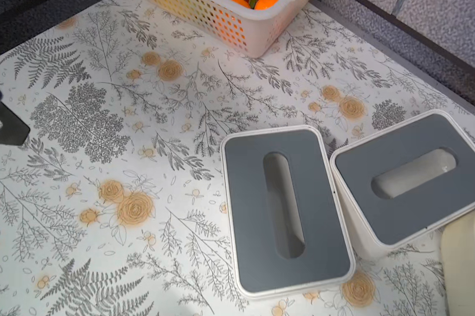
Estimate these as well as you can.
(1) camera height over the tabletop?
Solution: Roughly 34.3 centimetres.
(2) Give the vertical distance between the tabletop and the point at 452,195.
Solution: Roughly 5.7 centimetres.
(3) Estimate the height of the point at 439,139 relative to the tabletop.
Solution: Roughly 5.7 centimetres.
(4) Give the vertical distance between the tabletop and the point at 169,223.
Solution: Roughly 0.0 centimetres.
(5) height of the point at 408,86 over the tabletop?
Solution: Roughly 0.0 centimetres.
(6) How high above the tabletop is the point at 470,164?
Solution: Roughly 5.8 centimetres.
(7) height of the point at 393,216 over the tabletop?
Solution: Roughly 5.7 centimetres.
